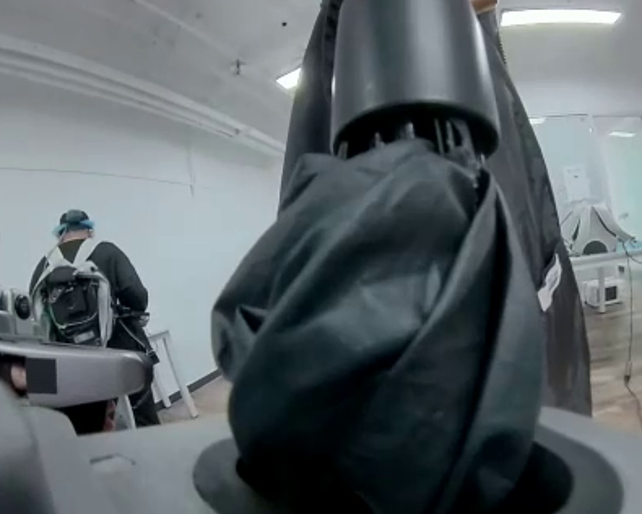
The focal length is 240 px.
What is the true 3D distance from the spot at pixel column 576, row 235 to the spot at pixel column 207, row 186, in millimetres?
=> 3802mm.
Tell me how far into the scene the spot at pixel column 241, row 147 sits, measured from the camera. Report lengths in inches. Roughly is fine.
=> 140in.
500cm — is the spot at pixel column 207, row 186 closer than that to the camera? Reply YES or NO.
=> YES.
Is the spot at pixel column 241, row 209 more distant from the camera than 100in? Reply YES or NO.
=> YES.
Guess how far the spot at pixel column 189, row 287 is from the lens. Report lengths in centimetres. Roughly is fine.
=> 276cm.
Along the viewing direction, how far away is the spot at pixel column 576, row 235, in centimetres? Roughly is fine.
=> 112cm.
